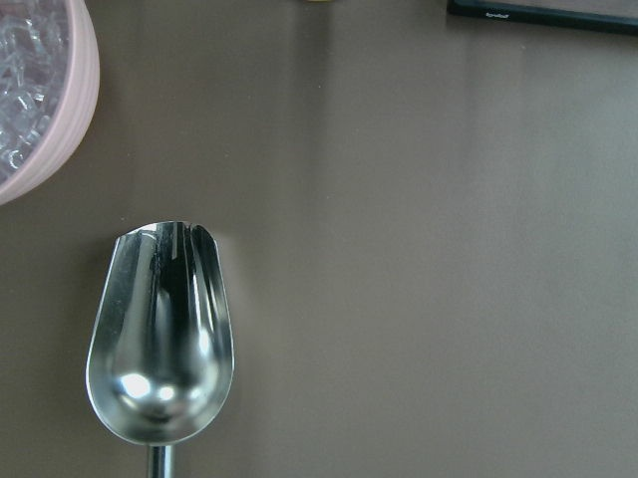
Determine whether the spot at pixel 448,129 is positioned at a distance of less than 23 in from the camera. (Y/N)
Y

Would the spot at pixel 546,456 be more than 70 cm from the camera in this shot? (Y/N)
N

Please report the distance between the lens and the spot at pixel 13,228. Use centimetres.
Close to 33.8 cm.

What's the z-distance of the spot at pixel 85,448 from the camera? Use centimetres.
It's roughly 34.5 cm from the lens.

